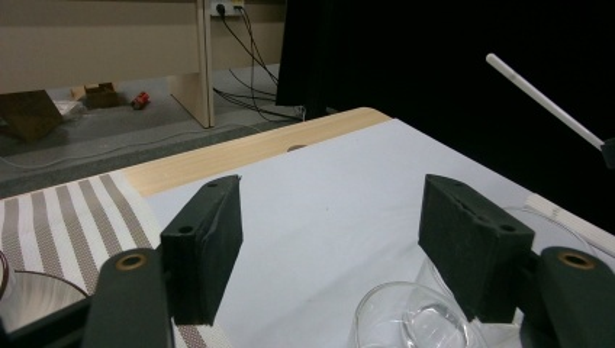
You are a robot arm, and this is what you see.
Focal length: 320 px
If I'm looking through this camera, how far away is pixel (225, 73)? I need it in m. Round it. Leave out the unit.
2.53
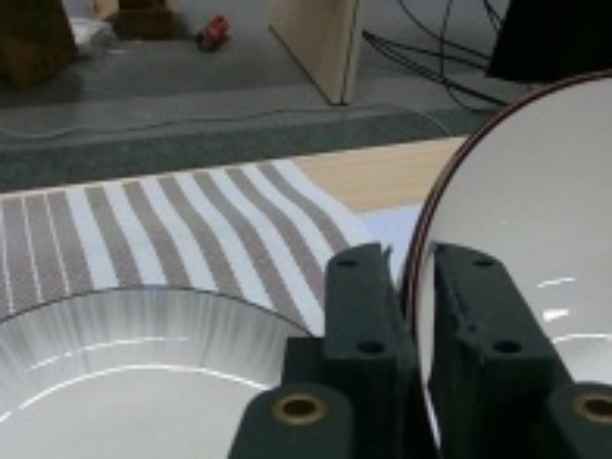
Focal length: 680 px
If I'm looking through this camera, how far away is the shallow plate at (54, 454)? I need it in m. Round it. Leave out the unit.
0.26
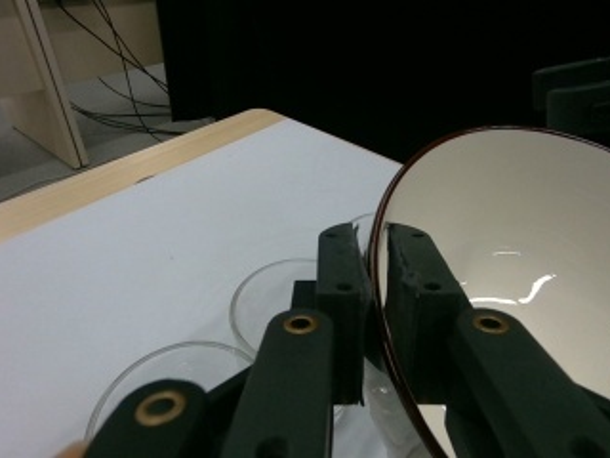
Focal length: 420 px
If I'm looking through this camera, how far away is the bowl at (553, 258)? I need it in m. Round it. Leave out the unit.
0.16
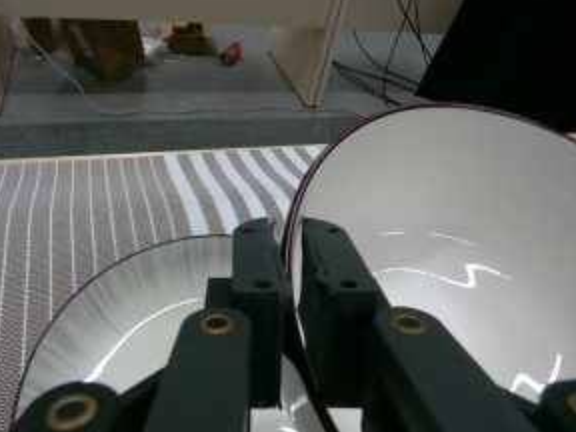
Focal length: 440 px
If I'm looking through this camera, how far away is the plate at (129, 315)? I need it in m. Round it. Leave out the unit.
0.22
